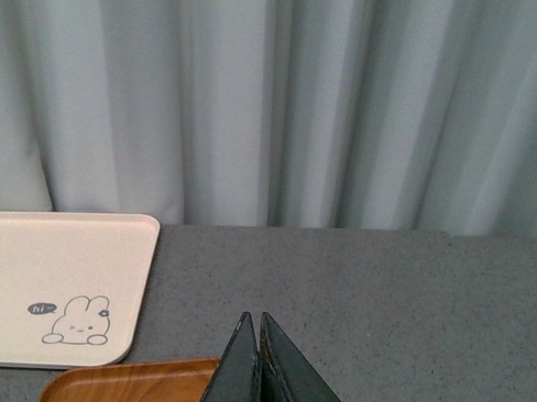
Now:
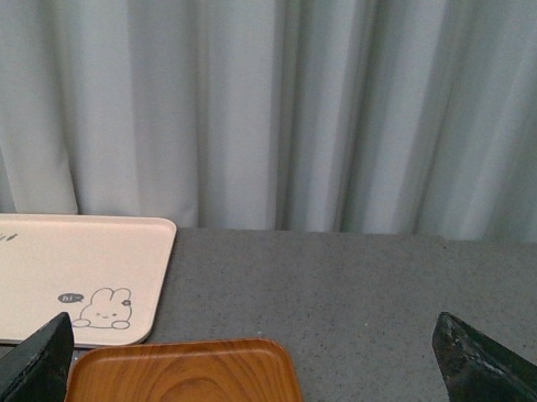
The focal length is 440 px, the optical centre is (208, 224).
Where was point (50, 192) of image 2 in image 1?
[20, 188]
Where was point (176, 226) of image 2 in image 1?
[160, 223]
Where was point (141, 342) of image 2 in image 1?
[120, 360]
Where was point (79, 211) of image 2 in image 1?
[53, 207]
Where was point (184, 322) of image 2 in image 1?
[168, 335]
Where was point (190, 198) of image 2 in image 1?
[175, 193]
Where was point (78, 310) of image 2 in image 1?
[50, 323]
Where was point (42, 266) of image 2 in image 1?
[11, 271]
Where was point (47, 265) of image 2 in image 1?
[18, 270]
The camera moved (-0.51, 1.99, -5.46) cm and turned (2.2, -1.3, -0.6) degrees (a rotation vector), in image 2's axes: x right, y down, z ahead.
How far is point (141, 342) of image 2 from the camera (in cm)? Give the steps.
In image 1: (120, 360)
Lens distortion: small
With the camera's turn undone = (120, 360) rotated by (-2.2, 1.3, 0.6) degrees = (128, 377)
Disparity in y = 377 − 342 = 35 px
Pixels from centre = 377 − 224 = 153 px
Depth = (focal length × move down − pixels from centre × move ahead) / disparity = (440 × 1.99 − 153 × (-5.46)) / 35 = (875.6 − (-835.38)) / 35 = 1710.98 / 35 = 48.9 cm
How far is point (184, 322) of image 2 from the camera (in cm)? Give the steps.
In image 1: (168, 335)
Lens distortion: small
With the camera's turn undone = (168, 335) rotated by (-2.2, 1.3, 0.6) degrees = (176, 353)
Disparity in y = 353 − 322 = 31 px
Pixels from centre = 353 − 224 = 129 px
Depth = (focal length × move down − pixels from centre × move ahead) / disparity = (440 × 1.99 − 129 × (-5.46)) / 31 = (875.6 − (-704.34)) / 31 = 1579.94 / 31 = 51.0 cm
